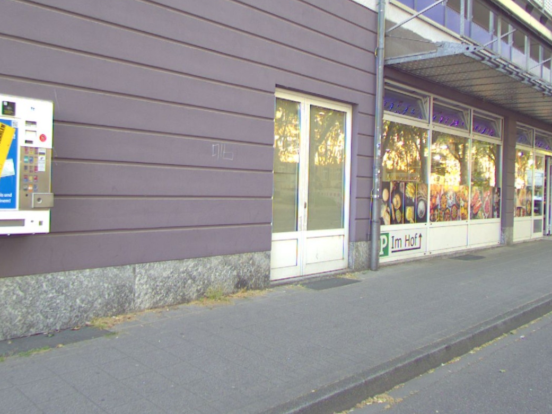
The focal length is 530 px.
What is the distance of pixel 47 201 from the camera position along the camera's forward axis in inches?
157

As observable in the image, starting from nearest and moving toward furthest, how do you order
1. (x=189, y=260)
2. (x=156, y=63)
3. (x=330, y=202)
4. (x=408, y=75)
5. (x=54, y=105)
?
1. (x=54, y=105)
2. (x=156, y=63)
3. (x=189, y=260)
4. (x=330, y=202)
5. (x=408, y=75)

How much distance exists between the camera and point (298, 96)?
7088 millimetres

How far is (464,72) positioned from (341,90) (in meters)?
2.85

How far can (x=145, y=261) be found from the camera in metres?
5.11

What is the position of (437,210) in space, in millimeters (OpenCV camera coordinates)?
(3042, 57, 10529)

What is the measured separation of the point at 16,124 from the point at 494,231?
37.8ft

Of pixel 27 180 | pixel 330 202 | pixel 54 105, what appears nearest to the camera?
pixel 27 180

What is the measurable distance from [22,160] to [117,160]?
1.11 m

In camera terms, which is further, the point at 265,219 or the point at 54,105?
the point at 265,219

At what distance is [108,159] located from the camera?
187 inches

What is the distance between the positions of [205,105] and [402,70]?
454cm

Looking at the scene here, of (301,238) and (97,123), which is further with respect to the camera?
(301,238)

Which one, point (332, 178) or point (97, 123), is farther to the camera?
point (332, 178)

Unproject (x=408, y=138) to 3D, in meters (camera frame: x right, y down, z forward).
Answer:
(4.82, -2.46, 20.14)

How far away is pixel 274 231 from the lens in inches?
269

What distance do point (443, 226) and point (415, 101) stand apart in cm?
250

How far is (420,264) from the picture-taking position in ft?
29.8

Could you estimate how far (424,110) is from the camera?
1020 centimetres

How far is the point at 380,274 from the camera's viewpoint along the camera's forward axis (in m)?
7.87

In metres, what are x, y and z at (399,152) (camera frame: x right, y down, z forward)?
(6.51, -2.83, 29.20)

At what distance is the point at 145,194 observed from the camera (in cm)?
510

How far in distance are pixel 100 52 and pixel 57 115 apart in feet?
2.46
